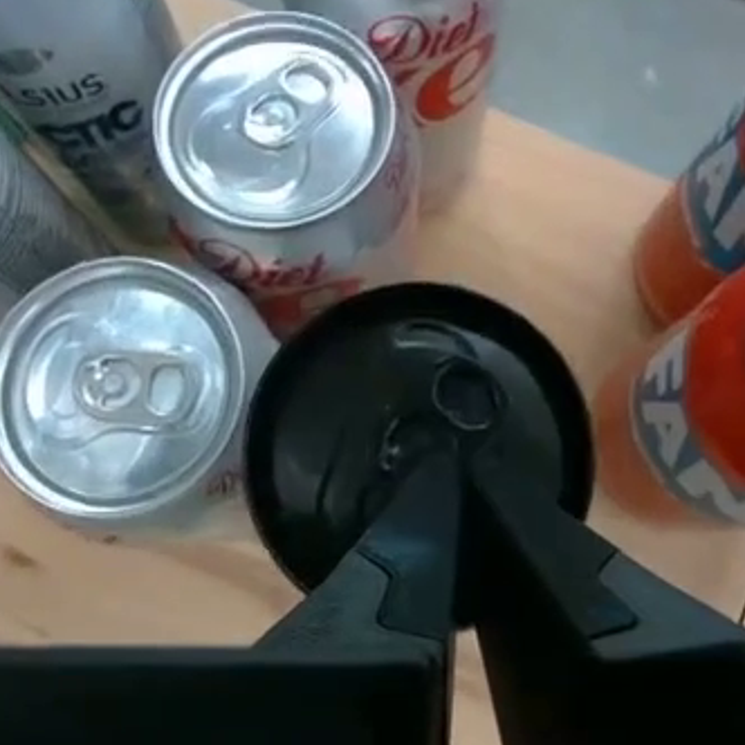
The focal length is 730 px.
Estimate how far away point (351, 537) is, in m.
0.112
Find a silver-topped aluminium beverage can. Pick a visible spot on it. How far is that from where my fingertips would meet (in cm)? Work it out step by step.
Where the fingertips would meet: at (474, 496), depth: about 10.9 cm
Silver-topped aluminium beverage can: at (131, 348), depth: about 15.0 cm
Ahead = object depth - fingertip depth = 15.0 - 10.9 = 4.1 cm
Right of the fingertips: about -6.7 cm
Down from the fingertips: about -2.3 cm
Straight-line distance = sqrt(ahead^2 + right^2 + down^2) = sqrt(4.1^2 + (-6.7)^2 + (-2.3)^2) = 8.2 cm
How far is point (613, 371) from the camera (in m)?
0.263
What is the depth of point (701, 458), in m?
0.170
